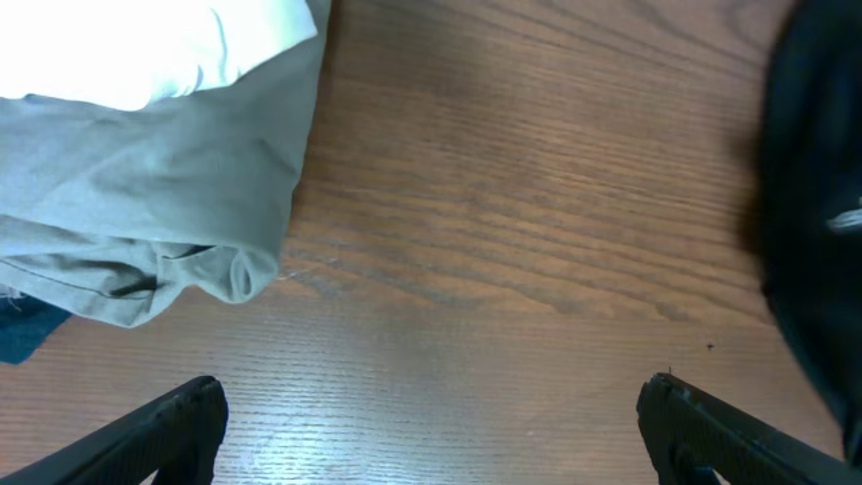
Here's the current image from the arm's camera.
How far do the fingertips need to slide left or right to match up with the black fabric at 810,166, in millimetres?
285 millimetres right
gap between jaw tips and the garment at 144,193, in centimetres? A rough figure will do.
15 centimetres
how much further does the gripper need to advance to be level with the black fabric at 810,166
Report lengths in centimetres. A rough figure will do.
25 centimetres
